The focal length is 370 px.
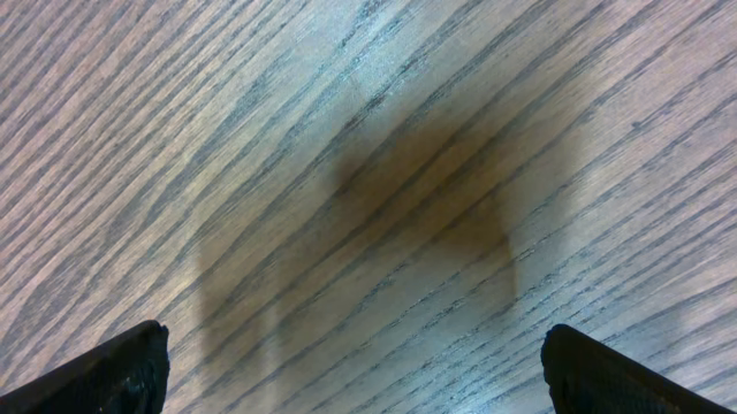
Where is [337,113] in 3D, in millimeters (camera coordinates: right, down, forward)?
(-8, -26, 107)

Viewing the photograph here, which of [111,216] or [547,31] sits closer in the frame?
[547,31]

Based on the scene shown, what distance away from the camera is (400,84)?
0.338ft

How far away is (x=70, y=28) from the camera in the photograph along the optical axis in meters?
0.112

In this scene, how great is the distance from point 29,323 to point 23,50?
9.4 cm

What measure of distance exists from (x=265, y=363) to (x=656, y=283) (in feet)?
0.401

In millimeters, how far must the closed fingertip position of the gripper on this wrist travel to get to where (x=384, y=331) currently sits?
24

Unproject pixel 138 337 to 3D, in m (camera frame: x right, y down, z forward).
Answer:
(-0.049, 0.029, 0.081)

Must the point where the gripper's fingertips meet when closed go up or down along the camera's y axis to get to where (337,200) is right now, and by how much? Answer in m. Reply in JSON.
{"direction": "up", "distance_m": 0.036}

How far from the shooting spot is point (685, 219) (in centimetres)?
10.1

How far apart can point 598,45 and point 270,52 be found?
0.088m

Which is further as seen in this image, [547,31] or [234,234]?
[234,234]

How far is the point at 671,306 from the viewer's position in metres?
0.106

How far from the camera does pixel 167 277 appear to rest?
0.405ft

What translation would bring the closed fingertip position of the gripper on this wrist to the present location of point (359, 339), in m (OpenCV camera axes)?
(-0.001, 0.008, 0.025)

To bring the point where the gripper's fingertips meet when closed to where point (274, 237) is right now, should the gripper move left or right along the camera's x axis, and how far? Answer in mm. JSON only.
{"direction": "left", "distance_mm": 28}

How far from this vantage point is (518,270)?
0.109m

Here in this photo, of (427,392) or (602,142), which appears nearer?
(602,142)

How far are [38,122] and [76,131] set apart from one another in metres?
0.013

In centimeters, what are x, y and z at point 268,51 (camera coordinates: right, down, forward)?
(-2.7, -4.4, 10.6)

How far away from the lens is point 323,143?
109 millimetres

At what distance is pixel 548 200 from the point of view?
104 millimetres

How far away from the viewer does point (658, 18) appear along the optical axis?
9.3 centimetres

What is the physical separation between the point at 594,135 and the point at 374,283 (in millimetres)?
74

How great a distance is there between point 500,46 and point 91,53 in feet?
0.393
